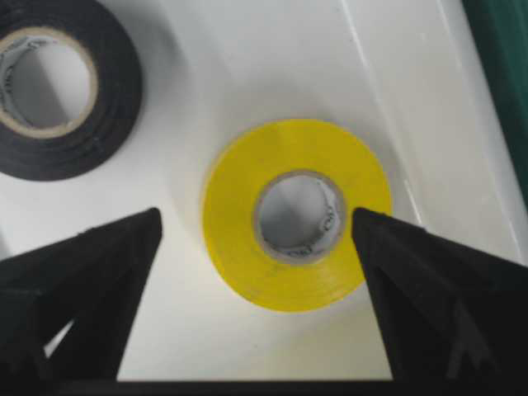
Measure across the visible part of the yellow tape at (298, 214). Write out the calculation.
Actual size ≈ 7.4 cm
Edges: (257, 304), (329, 123)
Size in pixels = √((329 − 257)² + (304 − 123)²) = 195 px
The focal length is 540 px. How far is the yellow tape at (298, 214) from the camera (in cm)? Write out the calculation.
Depth = focal length × actual size ÷ size in pixels = 540 × 7.4 ÷ 195 = 20.5 cm
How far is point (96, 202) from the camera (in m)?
0.209
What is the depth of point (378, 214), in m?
0.141
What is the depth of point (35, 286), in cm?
9.4
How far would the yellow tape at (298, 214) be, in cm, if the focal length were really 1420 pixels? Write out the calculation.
Depth = focal length × actual size ÷ size in pixels = 1420 × 7.4 ÷ 195 = 53.9 cm
